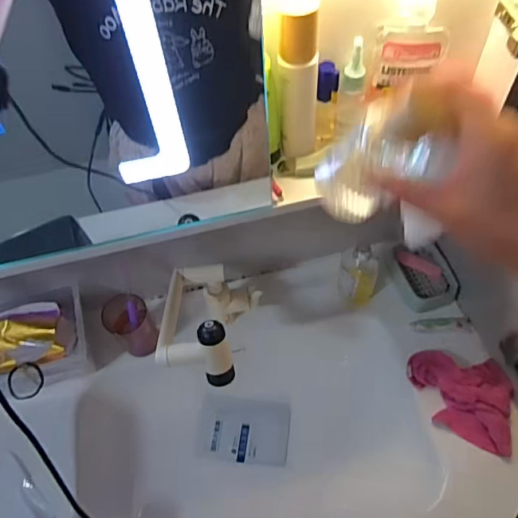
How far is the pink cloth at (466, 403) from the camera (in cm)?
71.7
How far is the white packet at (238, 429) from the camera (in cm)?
84.0
